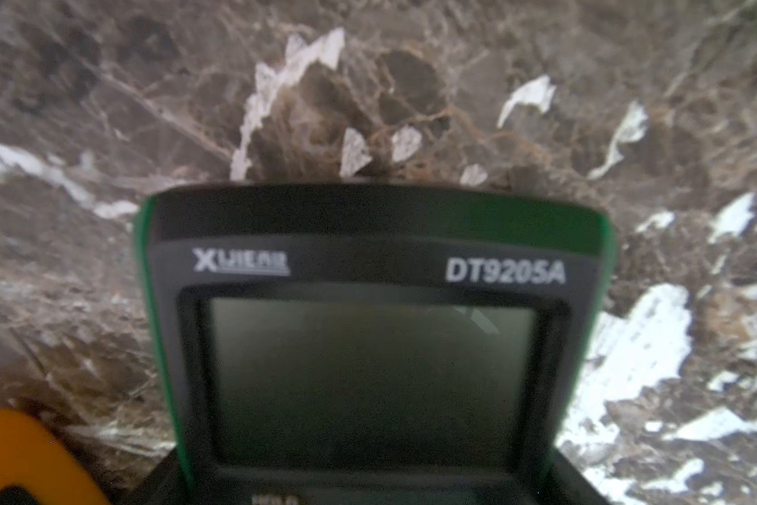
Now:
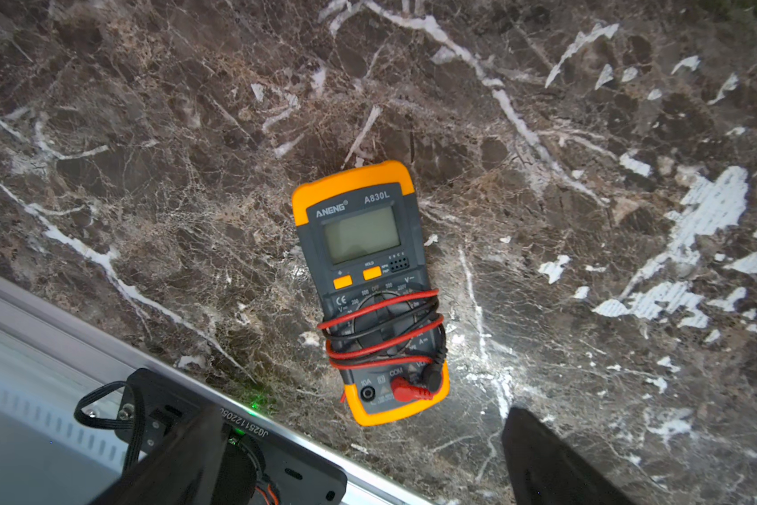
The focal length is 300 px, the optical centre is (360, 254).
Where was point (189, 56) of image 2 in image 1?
out of view
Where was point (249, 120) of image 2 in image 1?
out of view
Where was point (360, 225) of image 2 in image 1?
out of view
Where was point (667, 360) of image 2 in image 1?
out of view
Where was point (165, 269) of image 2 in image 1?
out of view
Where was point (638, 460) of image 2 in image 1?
out of view
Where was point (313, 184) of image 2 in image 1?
out of view
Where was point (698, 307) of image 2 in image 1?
[629, 495]
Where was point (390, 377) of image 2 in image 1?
out of view
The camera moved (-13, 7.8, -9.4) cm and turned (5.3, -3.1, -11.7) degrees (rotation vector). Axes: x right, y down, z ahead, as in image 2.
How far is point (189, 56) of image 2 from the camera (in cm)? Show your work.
Match in image 1: out of view, so can't triangulate
Estimated depth ~ 18.9 cm
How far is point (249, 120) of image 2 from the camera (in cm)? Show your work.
Match in image 1: out of view, so can't triangulate
Estimated depth ~ 19.4 cm
